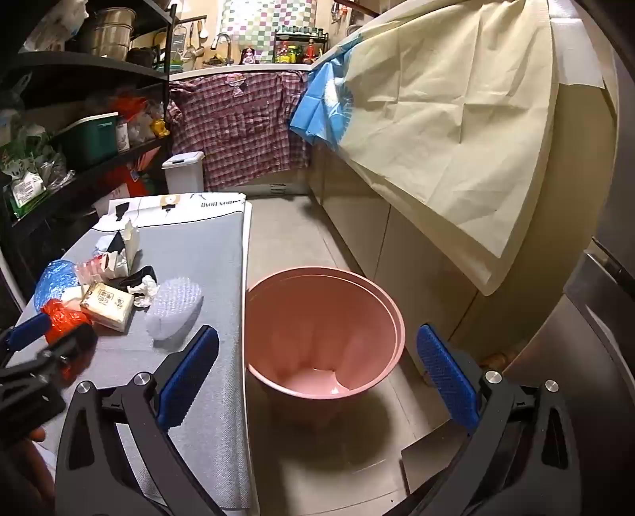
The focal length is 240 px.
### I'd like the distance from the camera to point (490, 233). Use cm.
About 19.1 centimeters

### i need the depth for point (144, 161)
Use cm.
About 85.3 centimeters

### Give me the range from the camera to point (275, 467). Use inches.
About 13.7 inches

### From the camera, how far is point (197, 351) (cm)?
About 8.4 centimeters

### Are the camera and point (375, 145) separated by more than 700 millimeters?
No

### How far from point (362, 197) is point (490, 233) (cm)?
About 51.3 centimeters

